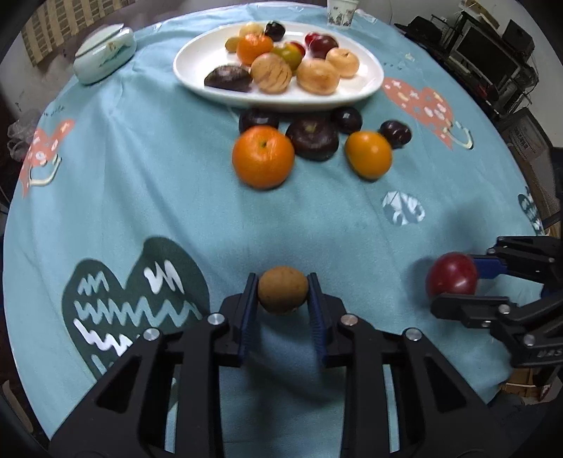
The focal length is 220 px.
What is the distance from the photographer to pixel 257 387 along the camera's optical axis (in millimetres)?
108

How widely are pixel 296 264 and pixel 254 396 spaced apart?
3.75 inches

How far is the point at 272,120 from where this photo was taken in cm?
16.2

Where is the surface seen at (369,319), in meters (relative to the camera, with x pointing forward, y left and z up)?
(0.130, -0.061, -0.066)

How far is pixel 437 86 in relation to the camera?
0.263 m

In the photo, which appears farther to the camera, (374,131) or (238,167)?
(374,131)

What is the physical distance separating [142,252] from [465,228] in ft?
0.972

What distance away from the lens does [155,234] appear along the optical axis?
0.444ft

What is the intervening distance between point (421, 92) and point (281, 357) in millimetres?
390

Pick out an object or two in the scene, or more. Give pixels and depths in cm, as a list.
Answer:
- small brown fruit (283, 289): 10.6 cm
- crowded white plate (196, 60): 20.4 cm
- bench (175, 197): 15.0 cm

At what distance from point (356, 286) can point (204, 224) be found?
4.51 inches

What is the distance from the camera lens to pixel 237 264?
13.8cm

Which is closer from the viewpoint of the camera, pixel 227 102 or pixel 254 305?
pixel 254 305

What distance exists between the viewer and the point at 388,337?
2.72 inches

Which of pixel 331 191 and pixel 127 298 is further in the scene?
pixel 331 191

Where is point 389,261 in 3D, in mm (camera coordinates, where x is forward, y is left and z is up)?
(148, -82, -28)

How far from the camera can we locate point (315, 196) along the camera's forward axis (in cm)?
16.2

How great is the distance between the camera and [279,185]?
16.2cm
